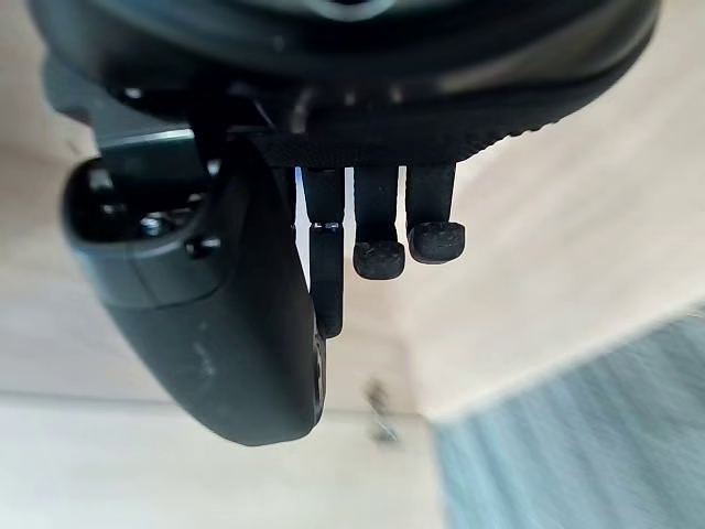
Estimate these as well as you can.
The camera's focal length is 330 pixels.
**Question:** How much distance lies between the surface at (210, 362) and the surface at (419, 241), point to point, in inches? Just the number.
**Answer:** 4

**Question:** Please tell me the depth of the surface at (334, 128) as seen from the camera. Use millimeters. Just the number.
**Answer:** 61

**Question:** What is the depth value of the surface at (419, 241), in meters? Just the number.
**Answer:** 0.13

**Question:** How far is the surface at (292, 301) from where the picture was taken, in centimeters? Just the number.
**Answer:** 7

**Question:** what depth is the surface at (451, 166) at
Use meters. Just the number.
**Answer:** 0.12

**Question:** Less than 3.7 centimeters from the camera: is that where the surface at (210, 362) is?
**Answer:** Nope.

